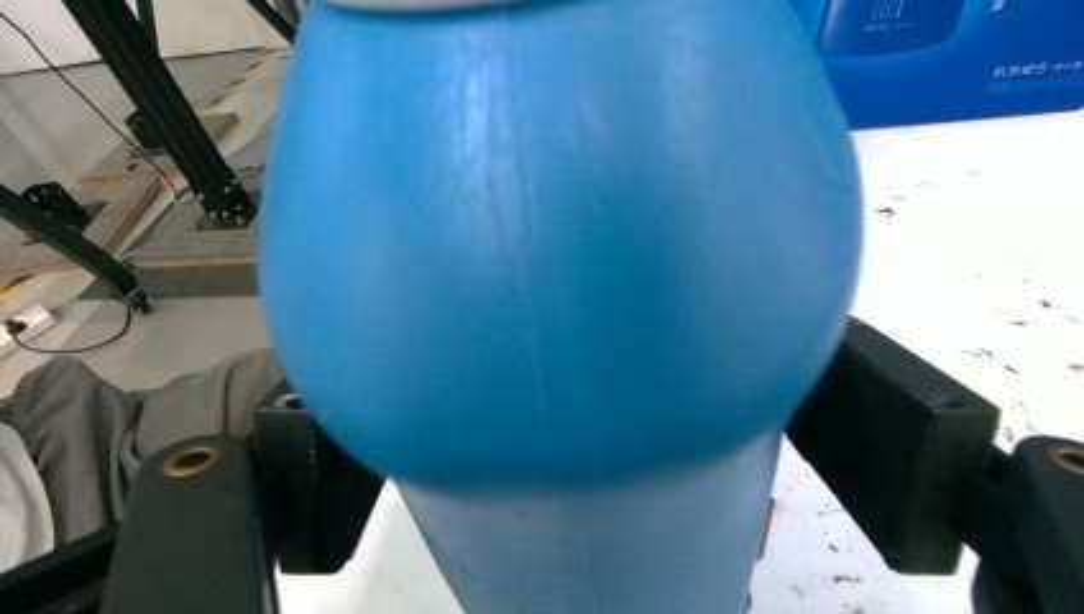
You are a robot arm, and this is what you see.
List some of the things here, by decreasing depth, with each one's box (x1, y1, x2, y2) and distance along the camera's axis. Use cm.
white power strip: [0, 304, 56, 358], 136.8 cm
black metal frame: [0, 184, 151, 315], 135.5 cm
black metal frame: [64, 0, 258, 228], 124.2 cm
gray cloth: [0, 350, 284, 545], 35.0 cm
blue box: [793, 0, 1084, 128], 29.5 cm

